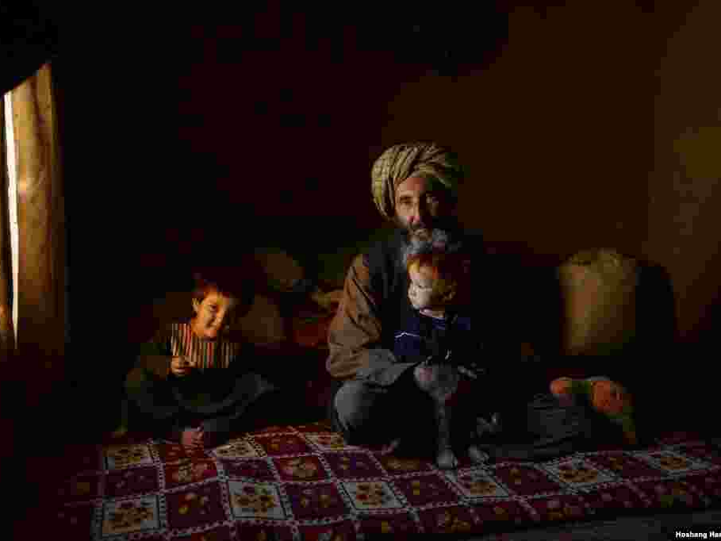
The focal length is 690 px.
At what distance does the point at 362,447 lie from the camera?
10.4 feet

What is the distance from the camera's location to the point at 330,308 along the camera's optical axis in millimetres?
4085

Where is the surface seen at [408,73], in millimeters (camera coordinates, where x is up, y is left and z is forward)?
(1263, -305, 4443)

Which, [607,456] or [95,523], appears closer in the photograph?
[95,523]

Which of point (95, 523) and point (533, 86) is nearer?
point (95, 523)

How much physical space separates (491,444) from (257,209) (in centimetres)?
213

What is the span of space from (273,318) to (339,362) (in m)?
0.83

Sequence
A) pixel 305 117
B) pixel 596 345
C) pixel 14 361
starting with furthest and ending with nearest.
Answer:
1. pixel 305 117
2. pixel 596 345
3. pixel 14 361

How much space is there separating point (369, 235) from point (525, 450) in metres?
1.89

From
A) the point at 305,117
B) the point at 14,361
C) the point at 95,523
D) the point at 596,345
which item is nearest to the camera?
the point at 95,523

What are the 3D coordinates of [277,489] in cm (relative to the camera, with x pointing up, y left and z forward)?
(-86, 33, 270)

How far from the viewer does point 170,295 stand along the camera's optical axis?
3919mm

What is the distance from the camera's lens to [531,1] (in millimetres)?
4546

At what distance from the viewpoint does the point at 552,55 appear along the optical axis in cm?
464

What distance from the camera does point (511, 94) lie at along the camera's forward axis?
4620mm

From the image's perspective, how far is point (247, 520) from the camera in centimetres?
243

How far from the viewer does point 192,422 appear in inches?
129

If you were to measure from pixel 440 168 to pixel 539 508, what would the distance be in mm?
1551

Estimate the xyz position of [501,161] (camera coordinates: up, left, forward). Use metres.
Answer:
(0.73, -0.95, 4.67)

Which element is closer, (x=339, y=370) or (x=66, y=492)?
(x=66, y=492)

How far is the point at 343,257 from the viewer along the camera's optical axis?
4374mm

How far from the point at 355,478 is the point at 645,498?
3.64 ft

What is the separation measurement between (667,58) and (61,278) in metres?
4.02
